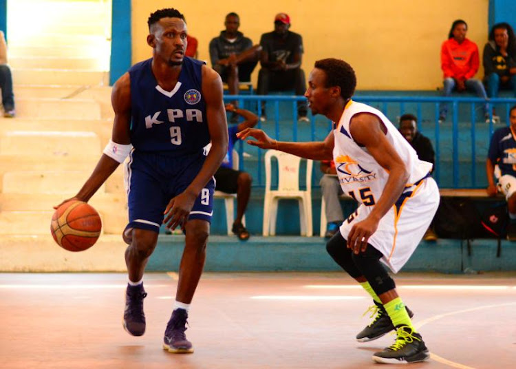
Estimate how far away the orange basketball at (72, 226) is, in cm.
507.4
